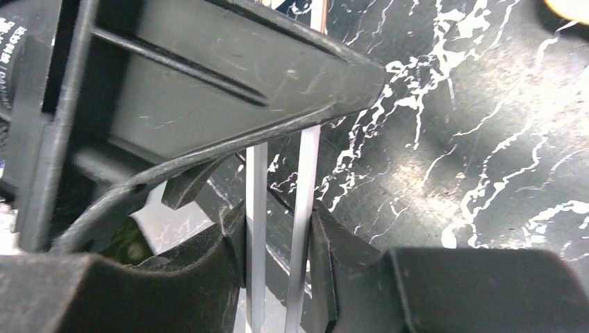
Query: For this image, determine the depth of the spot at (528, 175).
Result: That's 10 in.
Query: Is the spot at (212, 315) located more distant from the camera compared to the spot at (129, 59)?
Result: no
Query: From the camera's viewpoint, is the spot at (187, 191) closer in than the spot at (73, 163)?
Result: no
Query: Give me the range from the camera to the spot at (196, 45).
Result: 4 in or so.
